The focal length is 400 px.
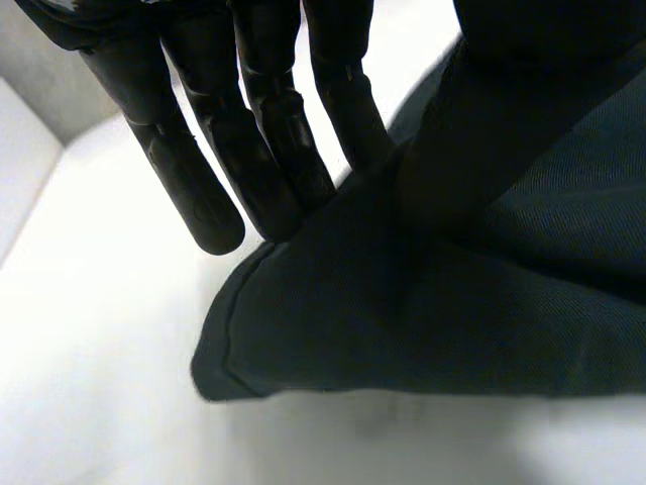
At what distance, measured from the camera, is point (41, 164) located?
0.498m

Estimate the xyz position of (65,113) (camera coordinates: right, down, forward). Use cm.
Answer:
(-37.1, -18.9, 56.2)

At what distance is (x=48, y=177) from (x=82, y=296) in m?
0.312

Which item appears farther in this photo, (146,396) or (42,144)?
(42,144)

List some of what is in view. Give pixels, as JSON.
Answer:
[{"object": "cloth", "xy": [424, 323]}]

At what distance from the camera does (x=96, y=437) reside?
0.181 m

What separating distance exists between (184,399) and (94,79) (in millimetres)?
543

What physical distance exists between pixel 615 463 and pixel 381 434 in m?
0.065

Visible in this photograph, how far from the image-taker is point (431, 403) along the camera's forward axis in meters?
0.132

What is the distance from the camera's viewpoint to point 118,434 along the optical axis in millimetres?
176

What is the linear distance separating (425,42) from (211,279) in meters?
0.286

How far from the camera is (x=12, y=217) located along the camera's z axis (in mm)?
408

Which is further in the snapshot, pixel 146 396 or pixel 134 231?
pixel 134 231

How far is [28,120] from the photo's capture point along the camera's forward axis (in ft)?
1.718

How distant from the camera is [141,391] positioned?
18.8 centimetres

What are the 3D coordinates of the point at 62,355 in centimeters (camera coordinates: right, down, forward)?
(-15.5, 6.5, 23.2)

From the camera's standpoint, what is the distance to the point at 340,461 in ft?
0.426

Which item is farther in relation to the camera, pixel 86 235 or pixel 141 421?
pixel 86 235
